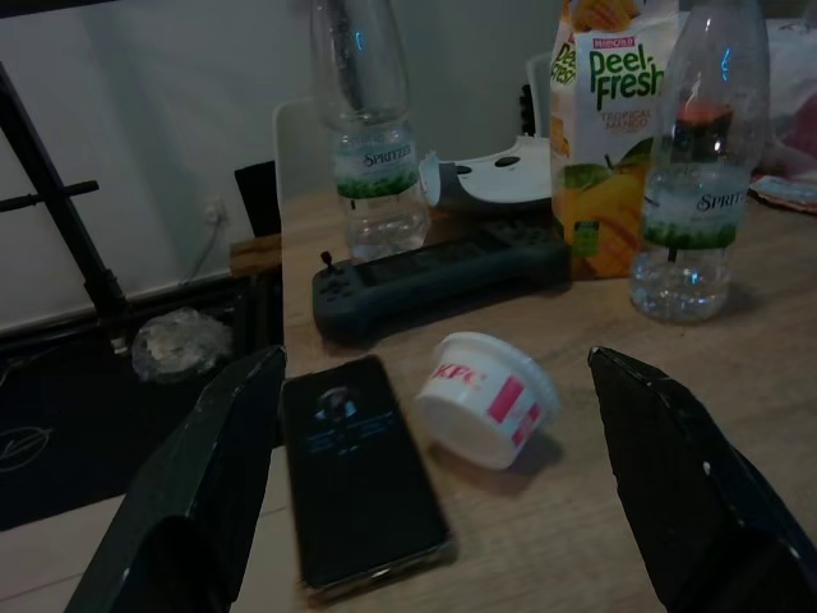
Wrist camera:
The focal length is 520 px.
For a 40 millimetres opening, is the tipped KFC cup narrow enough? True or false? false
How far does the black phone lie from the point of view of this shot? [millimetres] 267 millimetres
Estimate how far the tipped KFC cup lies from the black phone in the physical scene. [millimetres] 80 millimetres
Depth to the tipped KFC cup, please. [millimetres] 238 millimetres
